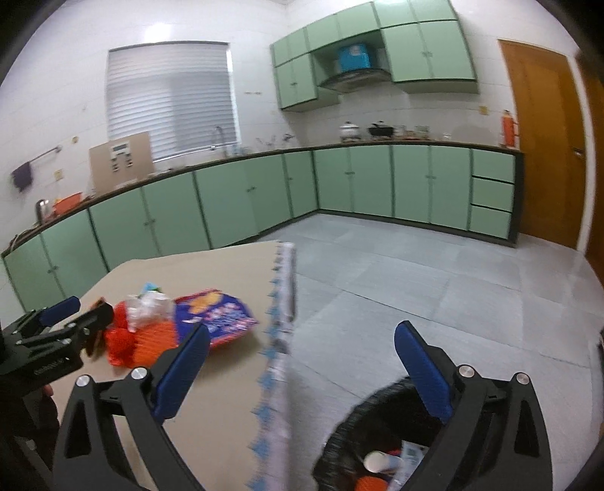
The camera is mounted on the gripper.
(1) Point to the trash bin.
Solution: 347,427
